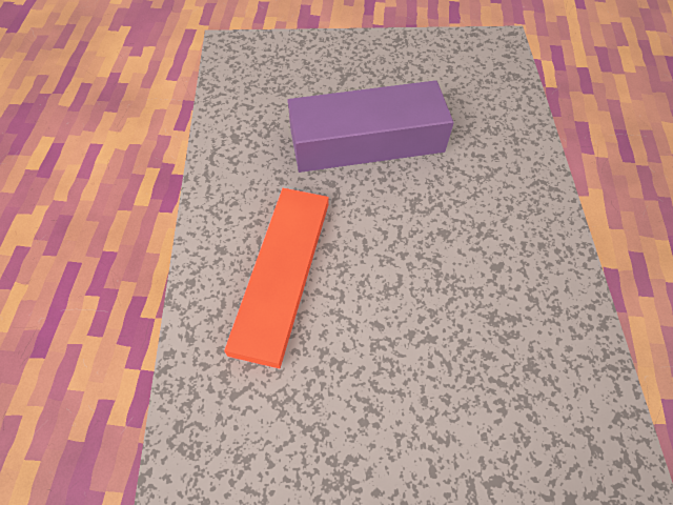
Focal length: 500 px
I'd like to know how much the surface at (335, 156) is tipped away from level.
90°
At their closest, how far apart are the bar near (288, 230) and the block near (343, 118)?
0.019 meters
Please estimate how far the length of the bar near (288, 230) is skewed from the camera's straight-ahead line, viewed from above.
12°
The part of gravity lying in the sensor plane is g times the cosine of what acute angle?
61°
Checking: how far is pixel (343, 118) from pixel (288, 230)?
0.076 meters
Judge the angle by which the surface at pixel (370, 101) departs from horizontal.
0°
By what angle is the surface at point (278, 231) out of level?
0°
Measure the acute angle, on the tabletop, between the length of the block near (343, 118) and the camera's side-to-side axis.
10°
